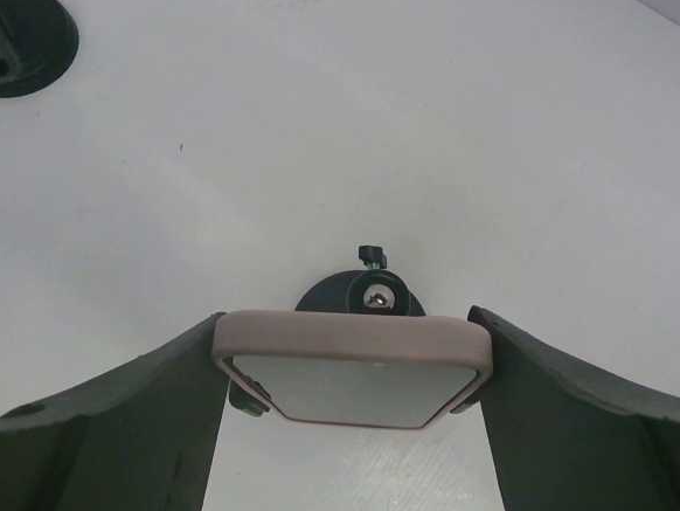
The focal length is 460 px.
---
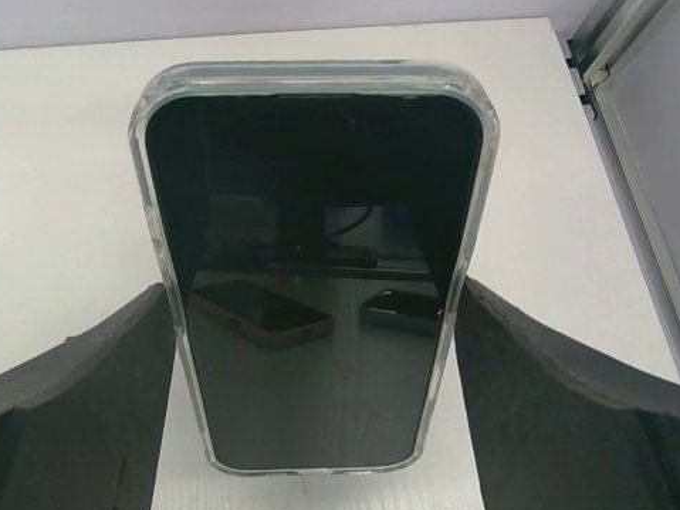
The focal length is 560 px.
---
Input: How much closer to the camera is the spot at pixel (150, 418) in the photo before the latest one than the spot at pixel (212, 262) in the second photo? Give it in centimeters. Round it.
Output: 4 cm
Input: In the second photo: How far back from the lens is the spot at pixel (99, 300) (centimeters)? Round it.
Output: about 27 cm
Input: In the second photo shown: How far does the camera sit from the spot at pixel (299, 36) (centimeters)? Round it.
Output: about 34 cm
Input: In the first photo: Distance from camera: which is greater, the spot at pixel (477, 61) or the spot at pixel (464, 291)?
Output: the spot at pixel (477, 61)
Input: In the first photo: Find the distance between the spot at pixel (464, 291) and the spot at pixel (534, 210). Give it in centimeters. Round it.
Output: about 10 cm
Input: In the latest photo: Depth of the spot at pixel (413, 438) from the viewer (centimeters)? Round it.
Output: about 18 cm
